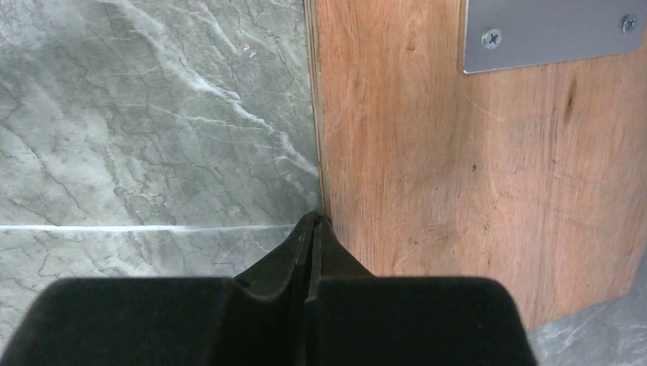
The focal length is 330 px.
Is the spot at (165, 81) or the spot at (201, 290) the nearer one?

the spot at (201, 290)

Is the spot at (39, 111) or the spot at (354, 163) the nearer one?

the spot at (39, 111)

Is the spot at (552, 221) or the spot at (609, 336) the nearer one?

the spot at (552, 221)

